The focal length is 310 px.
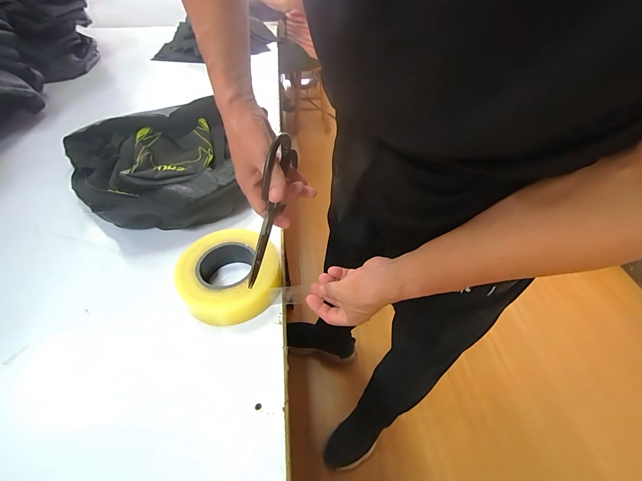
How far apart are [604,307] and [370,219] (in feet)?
4.92

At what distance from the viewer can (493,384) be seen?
3.463 feet

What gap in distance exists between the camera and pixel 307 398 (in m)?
0.99

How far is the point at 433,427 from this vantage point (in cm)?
93.2

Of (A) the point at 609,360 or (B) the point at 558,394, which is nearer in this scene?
(B) the point at 558,394

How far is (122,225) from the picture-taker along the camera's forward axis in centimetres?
53.5

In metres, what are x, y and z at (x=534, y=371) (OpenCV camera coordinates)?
(0.779, 0.478, 1.131)

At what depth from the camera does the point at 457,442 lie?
0.91 meters

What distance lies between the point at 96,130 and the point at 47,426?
63.2cm

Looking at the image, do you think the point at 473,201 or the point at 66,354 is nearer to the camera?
the point at 473,201

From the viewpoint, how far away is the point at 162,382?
34.65 inches

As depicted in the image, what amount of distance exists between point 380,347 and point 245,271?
2.369ft

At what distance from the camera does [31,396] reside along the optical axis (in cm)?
61.7

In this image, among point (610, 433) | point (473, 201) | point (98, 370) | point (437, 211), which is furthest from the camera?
point (610, 433)

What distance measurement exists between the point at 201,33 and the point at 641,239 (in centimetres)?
41.4

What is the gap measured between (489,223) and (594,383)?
4.341 ft

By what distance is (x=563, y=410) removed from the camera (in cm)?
103.4

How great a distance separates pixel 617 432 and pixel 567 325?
1.375 feet

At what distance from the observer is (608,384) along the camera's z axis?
113.8 centimetres

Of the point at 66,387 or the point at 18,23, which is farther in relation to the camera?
the point at 18,23

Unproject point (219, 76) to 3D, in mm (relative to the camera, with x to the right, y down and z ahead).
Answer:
(-108, -174, 329)

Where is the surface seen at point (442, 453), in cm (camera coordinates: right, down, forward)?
(34.7, 60.8, 88.6)

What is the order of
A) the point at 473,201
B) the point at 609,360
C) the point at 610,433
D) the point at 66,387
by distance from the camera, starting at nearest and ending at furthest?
the point at 473,201 < the point at 66,387 < the point at 610,433 < the point at 609,360
